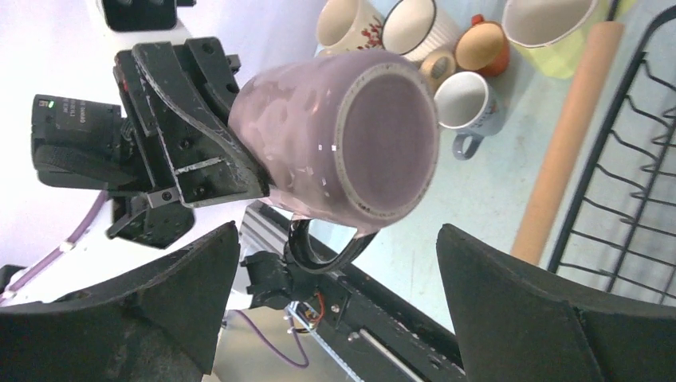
1. Would the mug located at (x=470, y=107) need a longer hook than the mauve cup located at (x=332, y=121) to pull it in to the camera?
Yes.
2. Panning a tight window horizontally from the mug located at (x=470, y=107) toward the mauve cup located at (x=332, y=121): is that a pan to the right or left?
Left.
3. If the mauve cup located at (x=332, y=121)'s image x-coordinate (increasing rightward) were mistakenly reported using the mug located at (x=470, y=107)'s, would the value be too large or too small?
Too large.
